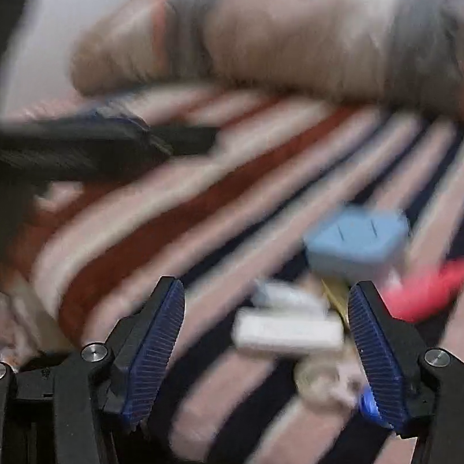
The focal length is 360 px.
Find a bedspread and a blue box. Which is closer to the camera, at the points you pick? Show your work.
Bedspread: at (222, 220), depth ≈ 41.2 cm
Blue box: at (360, 244), depth ≈ 30.4 cm
Depths: 30.4 < 41.2
Answer: blue box
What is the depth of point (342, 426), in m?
0.203
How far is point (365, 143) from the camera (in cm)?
55.7
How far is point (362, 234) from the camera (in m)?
0.317
